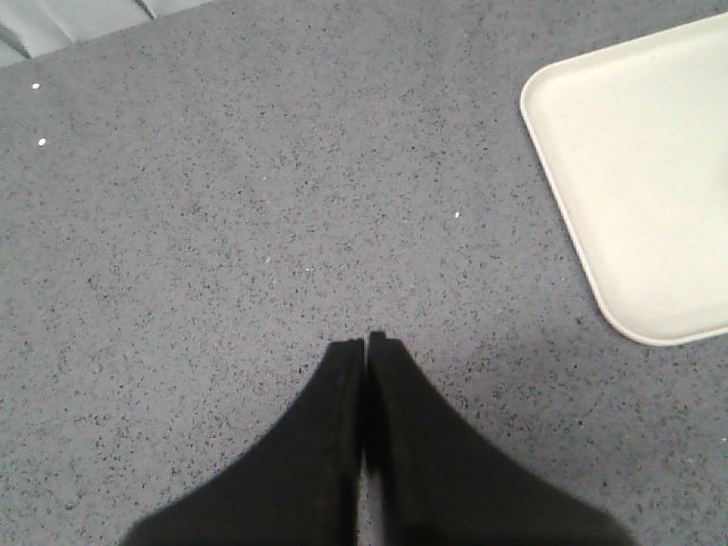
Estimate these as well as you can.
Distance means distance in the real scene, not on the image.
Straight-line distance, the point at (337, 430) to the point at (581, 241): 0.326 m.
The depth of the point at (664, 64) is 0.415 m.
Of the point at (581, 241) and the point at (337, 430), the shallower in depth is the point at (337, 430).
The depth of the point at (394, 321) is 0.378 m.
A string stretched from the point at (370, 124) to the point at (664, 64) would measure 0.223 m.
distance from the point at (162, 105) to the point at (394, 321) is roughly 0.308 m
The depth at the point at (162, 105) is 0.517 m.
